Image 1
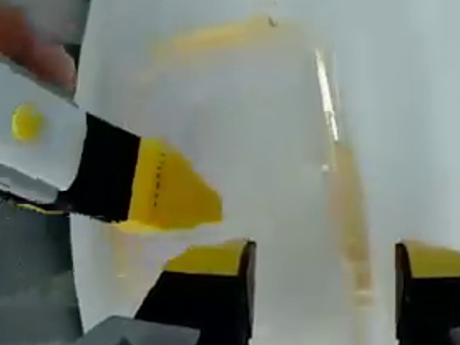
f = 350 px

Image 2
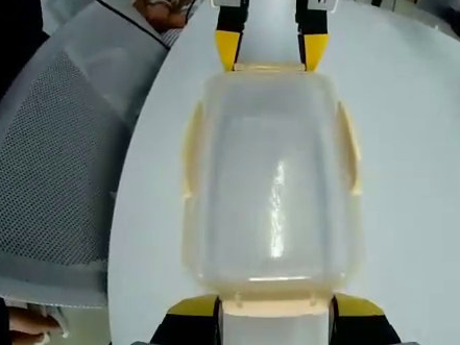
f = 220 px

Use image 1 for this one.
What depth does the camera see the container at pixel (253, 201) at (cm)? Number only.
21.9
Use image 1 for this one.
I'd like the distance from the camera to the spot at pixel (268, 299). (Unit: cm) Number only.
21.2
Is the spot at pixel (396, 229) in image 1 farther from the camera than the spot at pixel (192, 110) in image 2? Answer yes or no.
no
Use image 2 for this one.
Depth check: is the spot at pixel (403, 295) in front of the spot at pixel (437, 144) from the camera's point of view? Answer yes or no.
yes
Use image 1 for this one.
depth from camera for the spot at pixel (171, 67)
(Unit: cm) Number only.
25.1
